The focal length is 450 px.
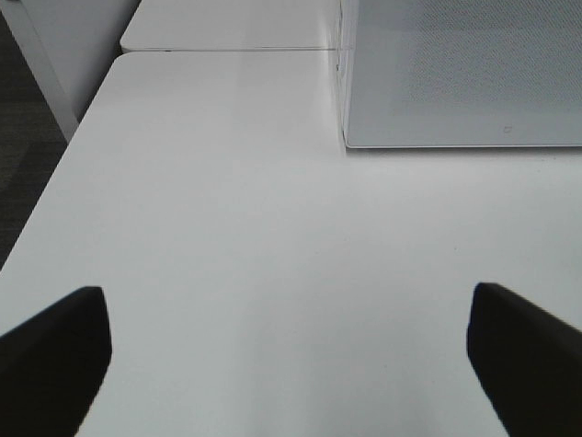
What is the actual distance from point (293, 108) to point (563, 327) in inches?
20.05

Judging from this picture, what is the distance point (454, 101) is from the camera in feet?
1.48

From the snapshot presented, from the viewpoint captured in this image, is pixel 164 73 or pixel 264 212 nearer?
pixel 264 212

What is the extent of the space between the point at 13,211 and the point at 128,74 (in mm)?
989

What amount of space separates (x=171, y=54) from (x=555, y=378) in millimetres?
685

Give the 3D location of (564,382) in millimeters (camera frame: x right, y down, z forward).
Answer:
(51, 30, 86)

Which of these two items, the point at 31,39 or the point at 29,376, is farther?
the point at 31,39

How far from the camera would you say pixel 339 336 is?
14.69 inches

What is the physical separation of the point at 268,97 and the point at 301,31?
6.90 inches

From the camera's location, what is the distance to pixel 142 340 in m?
0.38

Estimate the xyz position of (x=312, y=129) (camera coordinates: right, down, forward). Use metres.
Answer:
(0.026, -0.108, 0.545)

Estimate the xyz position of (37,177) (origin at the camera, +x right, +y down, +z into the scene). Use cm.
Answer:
(-82.8, -13.6, 148.8)

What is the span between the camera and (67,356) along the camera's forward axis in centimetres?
10.1

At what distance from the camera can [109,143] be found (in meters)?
0.55

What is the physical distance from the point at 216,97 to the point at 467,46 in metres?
0.32

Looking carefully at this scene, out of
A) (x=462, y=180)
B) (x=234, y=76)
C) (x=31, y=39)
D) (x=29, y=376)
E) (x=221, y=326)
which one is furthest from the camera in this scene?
(x=234, y=76)

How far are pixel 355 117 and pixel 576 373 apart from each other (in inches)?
16.14

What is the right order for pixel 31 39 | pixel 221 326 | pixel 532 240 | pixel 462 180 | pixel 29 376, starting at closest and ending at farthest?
pixel 29 376
pixel 221 326
pixel 532 240
pixel 462 180
pixel 31 39

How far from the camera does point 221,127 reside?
556 millimetres

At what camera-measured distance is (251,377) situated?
35.4 centimetres

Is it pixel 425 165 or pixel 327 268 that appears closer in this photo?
pixel 327 268

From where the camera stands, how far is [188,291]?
406mm

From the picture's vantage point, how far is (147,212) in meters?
0.47
